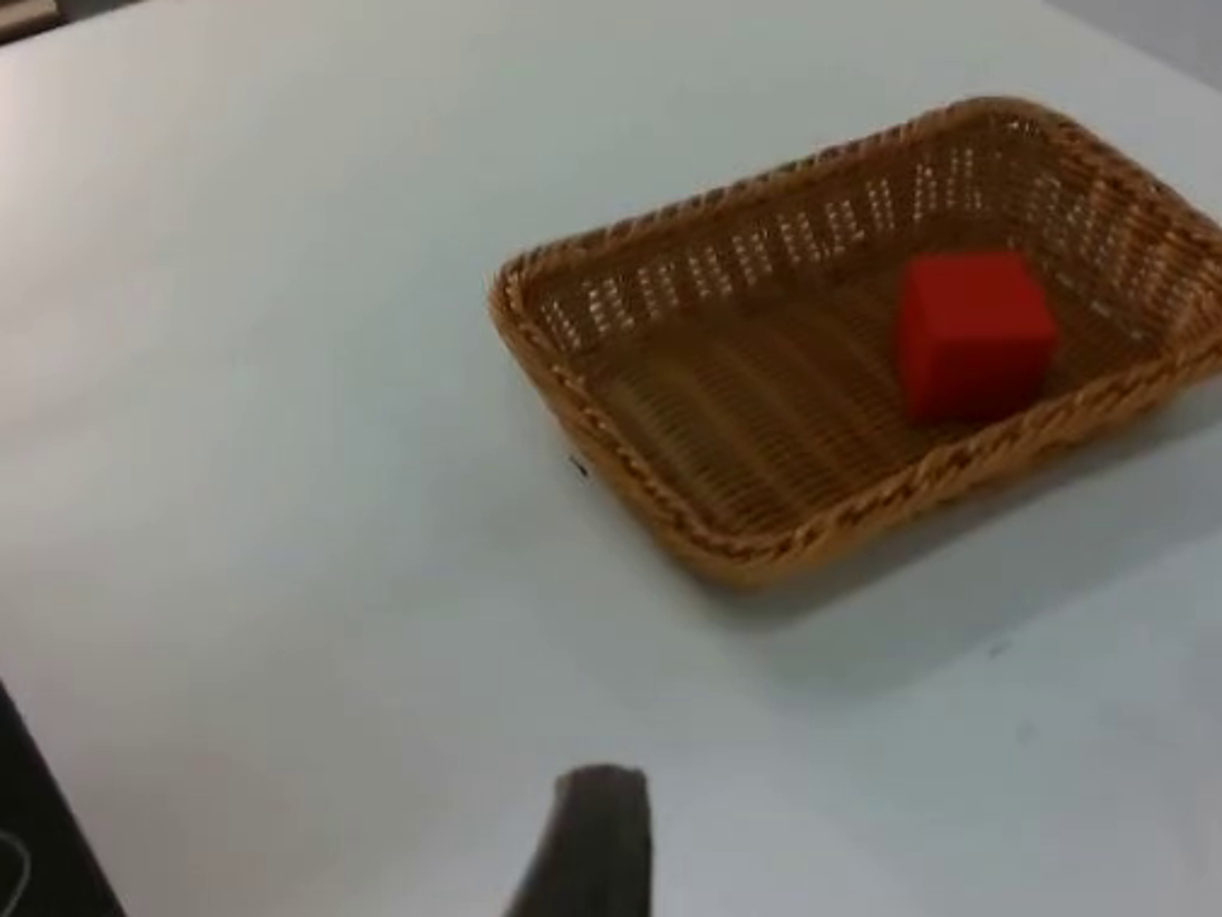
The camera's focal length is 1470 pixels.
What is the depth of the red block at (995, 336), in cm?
57.7
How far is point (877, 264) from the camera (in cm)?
69.4
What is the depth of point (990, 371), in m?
0.593
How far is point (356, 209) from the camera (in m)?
0.755
